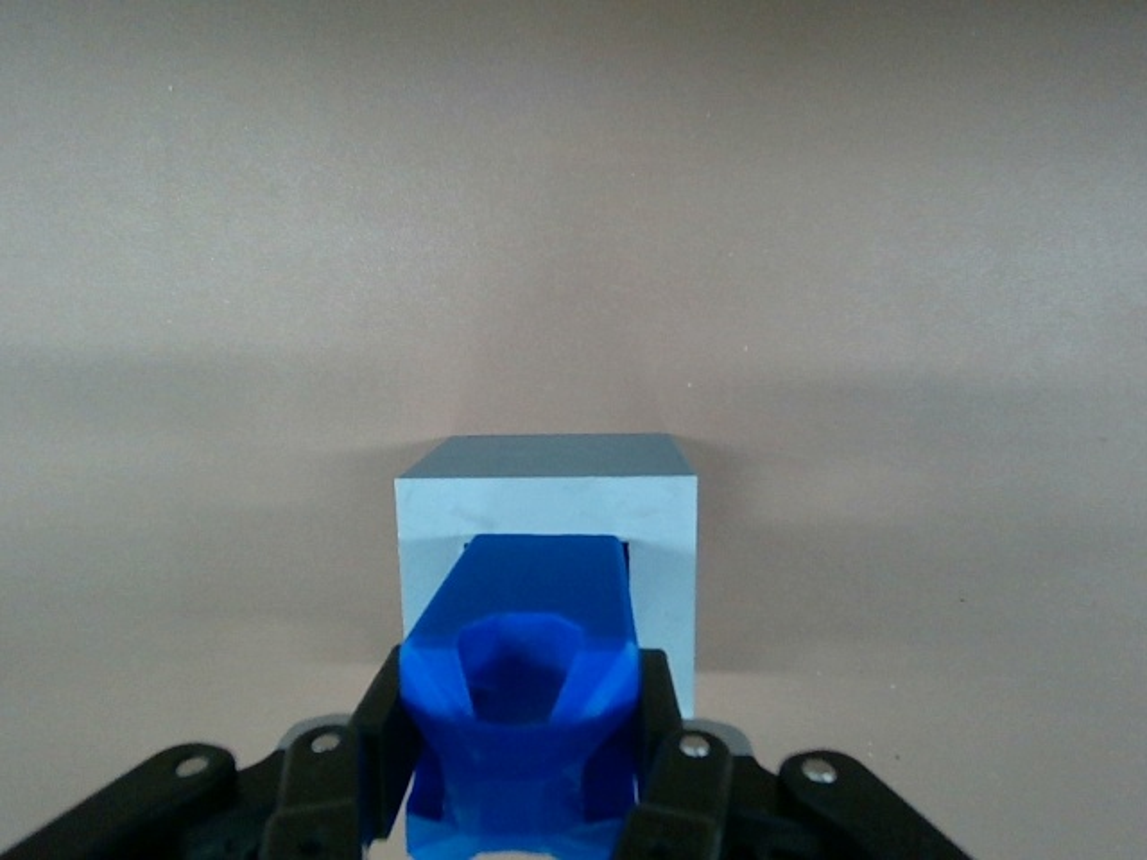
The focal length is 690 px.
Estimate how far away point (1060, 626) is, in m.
0.293
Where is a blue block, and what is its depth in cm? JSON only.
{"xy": [520, 662], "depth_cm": 14.3}
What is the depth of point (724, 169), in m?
0.264
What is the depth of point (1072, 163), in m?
0.263
